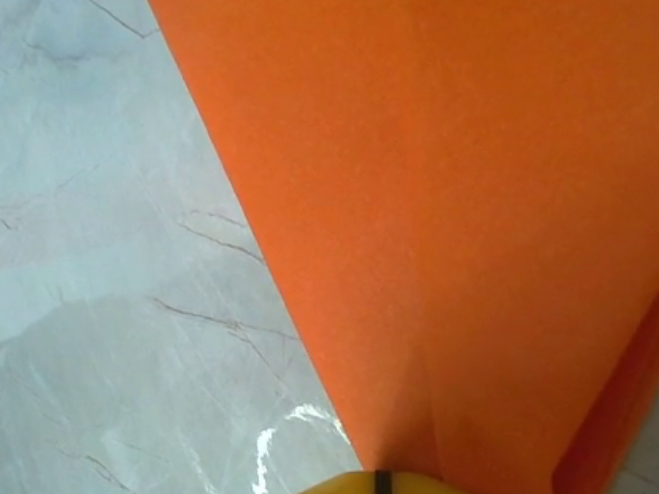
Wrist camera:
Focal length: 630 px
Question: I want the one farther from the camera, the point at (345, 235) or the point at (27, 243).
A: the point at (27, 243)
B: the point at (345, 235)
Answer: A

Question: Please tell me the depth of the paper near (545, 127) as seen from the camera.
A: 108 millimetres
B: 33 millimetres
C: 59 millimetres
D: 18 millimetres
Answer: C

Question: How far off is the point at (366, 397) from whoever took this picture?
A: 53 millimetres
B: 89 millimetres
C: 32 millimetres
D: 147 millimetres
Answer: B

Question: Looking at this photo, what's the depth of the point at (534, 261)?
A: 64 millimetres
B: 46 millimetres
C: 90 millimetres
Answer: A

